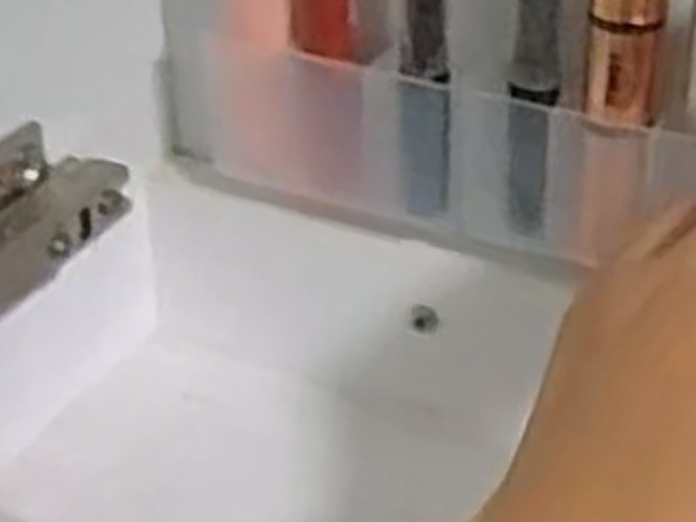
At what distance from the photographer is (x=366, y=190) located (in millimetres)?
394

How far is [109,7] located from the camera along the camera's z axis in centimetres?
40.7

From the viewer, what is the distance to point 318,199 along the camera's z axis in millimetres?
405

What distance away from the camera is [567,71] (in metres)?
0.356

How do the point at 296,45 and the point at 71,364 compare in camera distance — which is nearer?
the point at 296,45

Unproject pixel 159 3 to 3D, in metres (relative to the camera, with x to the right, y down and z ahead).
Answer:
(-0.056, -0.077, 0.423)

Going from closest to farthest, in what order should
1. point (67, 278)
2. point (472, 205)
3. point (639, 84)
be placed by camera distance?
point (639, 84) → point (472, 205) → point (67, 278)

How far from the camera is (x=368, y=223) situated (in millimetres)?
405

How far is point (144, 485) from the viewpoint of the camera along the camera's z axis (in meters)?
0.409

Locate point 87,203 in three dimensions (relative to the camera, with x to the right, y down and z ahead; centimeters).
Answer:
(-7.1, -1.6, 39.3)

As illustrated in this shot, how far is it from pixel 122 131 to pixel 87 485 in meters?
0.103

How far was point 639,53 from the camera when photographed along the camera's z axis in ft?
1.111

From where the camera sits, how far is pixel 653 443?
28.0 cm

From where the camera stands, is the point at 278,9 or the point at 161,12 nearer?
the point at 278,9

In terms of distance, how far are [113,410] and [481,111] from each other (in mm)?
149

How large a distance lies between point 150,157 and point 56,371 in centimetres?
7.0

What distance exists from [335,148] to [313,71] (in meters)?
0.023

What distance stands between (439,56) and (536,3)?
31 mm

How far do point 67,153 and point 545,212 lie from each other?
13.8 cm

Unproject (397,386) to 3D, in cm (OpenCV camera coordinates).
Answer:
(1.5, 3.7, 41.7)

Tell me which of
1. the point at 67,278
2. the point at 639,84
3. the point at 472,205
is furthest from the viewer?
the point at 67,278

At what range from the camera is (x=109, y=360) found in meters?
0.446

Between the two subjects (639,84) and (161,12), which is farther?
(161,12)
